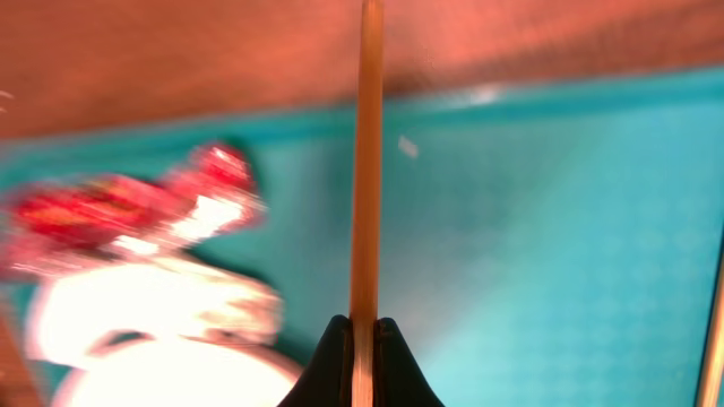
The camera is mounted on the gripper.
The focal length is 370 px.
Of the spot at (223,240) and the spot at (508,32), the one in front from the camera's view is the spot at (508,32).
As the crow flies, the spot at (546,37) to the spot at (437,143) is seven centimetres.
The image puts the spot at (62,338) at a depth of twenty centimetres.
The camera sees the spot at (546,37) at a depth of seventeen centimetres.
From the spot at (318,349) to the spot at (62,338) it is twenty-one centimetres.
